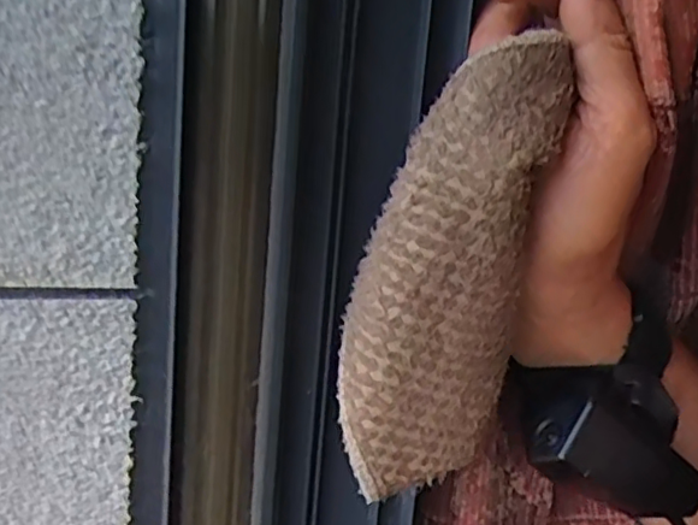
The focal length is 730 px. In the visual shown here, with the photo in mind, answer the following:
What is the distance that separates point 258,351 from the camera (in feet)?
0.909

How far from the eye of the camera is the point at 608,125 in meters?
0.239

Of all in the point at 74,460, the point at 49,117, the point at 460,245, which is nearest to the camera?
the point at 460,245

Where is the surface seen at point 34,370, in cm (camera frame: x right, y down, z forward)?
(-11.9, 4.1, 27.5)

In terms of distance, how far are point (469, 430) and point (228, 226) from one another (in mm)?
111

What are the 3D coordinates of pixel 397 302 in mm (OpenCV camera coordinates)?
(16, 13, 236)

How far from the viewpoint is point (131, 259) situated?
0.902 feet

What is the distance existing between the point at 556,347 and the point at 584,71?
10.1 cm

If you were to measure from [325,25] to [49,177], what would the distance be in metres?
0.111

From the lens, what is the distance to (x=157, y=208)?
10.69 inches

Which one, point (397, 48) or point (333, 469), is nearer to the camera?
point (397, 48)

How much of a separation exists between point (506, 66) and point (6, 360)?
206mm

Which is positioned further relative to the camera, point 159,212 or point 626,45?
point 159,212

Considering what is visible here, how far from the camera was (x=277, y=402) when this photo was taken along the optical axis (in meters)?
0.284

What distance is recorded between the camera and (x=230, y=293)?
26.8 cm

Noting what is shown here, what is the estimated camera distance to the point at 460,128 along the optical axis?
229 millimetres

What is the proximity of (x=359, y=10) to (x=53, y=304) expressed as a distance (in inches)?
6.05

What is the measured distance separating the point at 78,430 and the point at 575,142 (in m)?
0.213

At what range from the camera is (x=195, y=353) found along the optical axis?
0.887 feet

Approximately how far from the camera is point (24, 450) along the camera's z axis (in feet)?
0.923

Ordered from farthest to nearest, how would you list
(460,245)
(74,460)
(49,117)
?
(74,460), (49,117), (460,245)

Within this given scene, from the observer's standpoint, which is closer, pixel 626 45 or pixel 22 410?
pixel 626 45

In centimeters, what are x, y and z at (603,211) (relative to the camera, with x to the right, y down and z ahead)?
(8.5, -1.7, 24.3)
